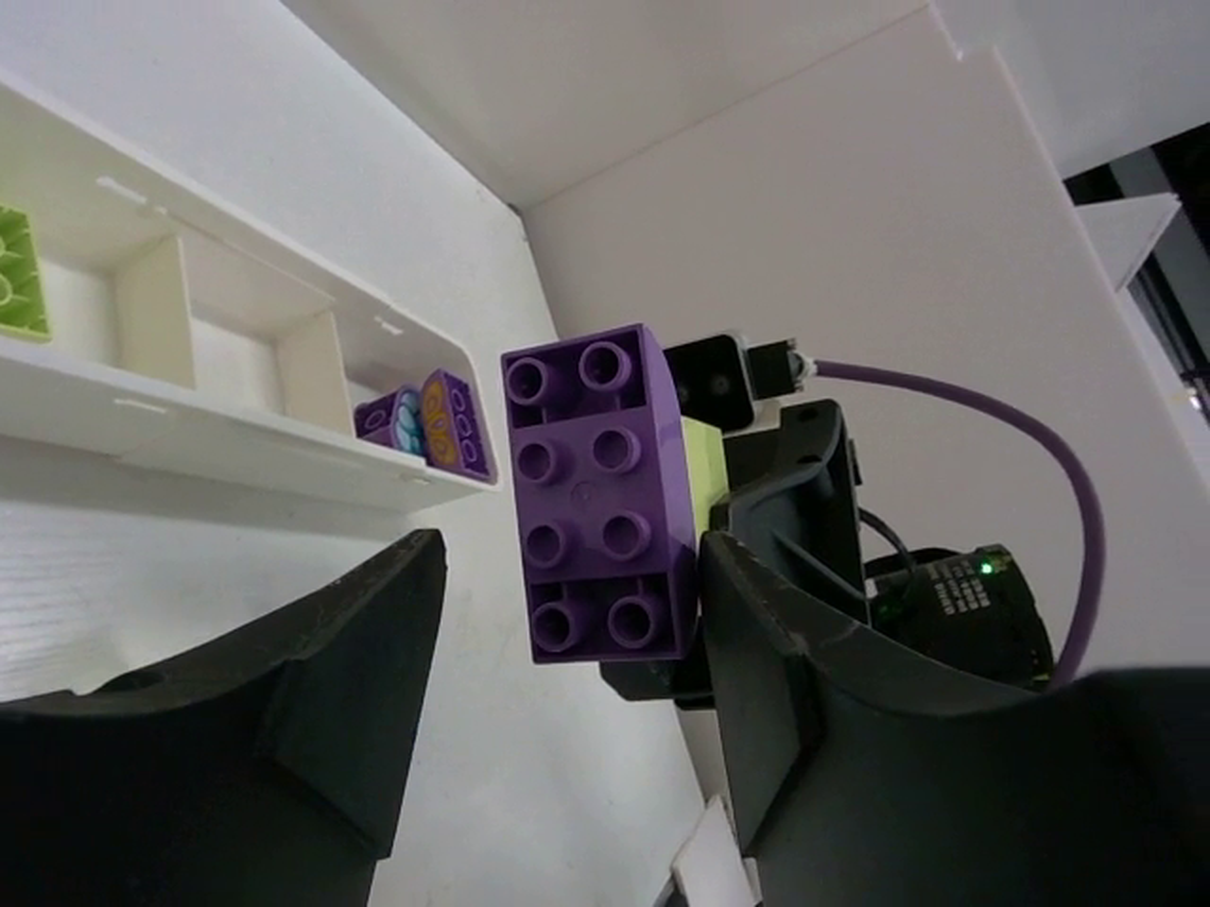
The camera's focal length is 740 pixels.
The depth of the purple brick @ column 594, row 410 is 15 centimeters.
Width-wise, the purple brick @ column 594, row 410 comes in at 3 centimeters.
